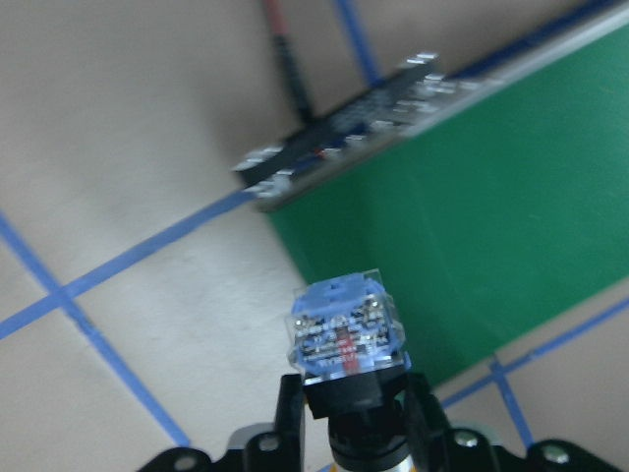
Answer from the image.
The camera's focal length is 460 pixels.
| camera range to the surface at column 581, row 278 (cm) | 27 |
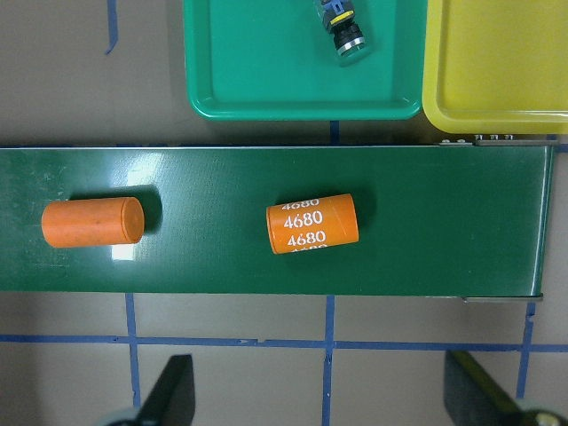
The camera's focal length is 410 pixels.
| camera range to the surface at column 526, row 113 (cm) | 45 |
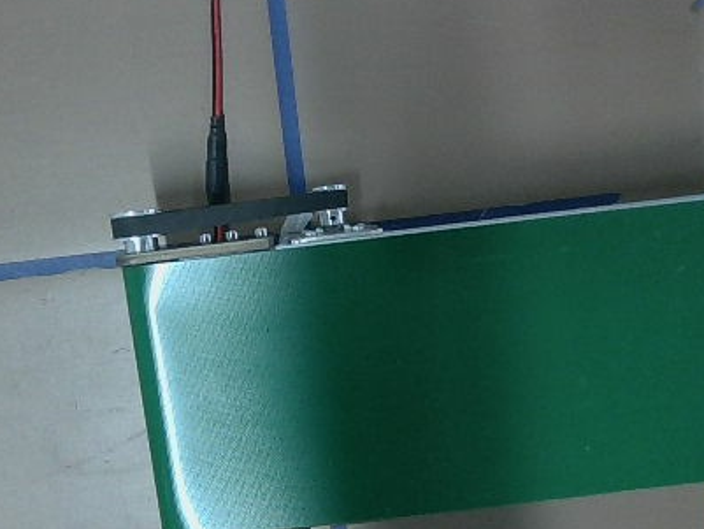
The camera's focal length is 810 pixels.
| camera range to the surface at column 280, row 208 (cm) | 43 |
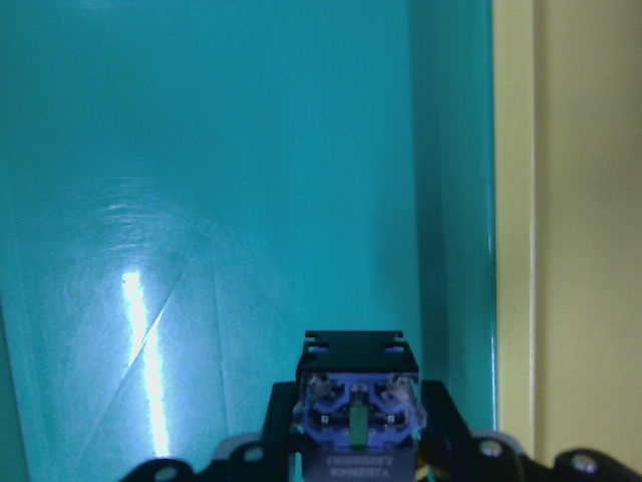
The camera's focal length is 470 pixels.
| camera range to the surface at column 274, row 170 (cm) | 21 |
